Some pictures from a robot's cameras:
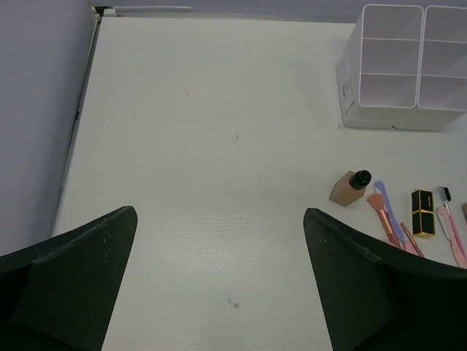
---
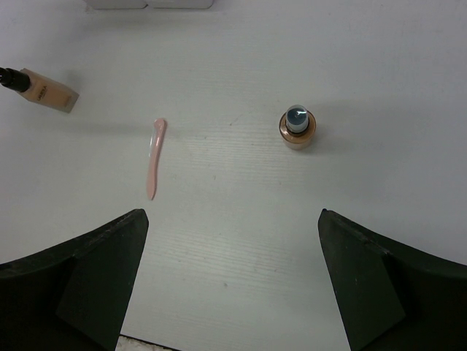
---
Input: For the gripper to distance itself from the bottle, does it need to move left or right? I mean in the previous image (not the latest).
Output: left
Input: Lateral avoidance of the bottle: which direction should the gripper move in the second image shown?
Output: right
